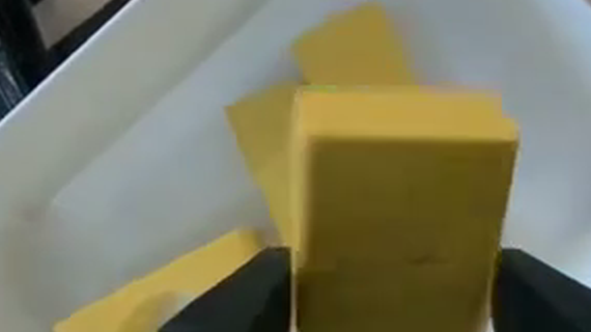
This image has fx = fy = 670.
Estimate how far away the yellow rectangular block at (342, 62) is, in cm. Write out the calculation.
True size ≈ 3.1 cm
Opposite edges: (306, 77), (399, 40)
Size in the image = sqrt((399 - 306)^2 + (77 - 40)^2) = 100 px
Distance = focal length * true size / size in the image = 670 * 3.1 / 100 = 20.8 cm
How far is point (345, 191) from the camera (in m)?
0.090
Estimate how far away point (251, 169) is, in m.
0.203
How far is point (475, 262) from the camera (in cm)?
9.5
